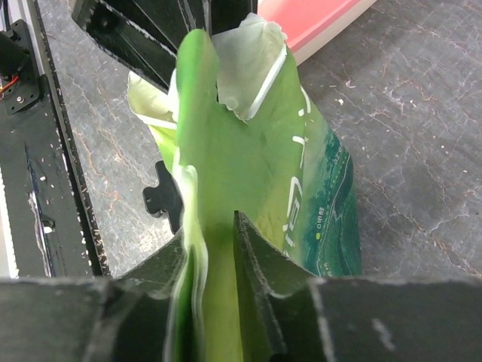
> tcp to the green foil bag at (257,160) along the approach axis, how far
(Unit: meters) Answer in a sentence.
Moving straight along its axis, the tool tip reaches the level of the green foil bag at (257,160) after 0.033 meters.
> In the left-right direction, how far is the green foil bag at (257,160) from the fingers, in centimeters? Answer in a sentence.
Measured left/right from the fingertips, the green foil bag at (257,160) sits 2.1 centimeters to the right.
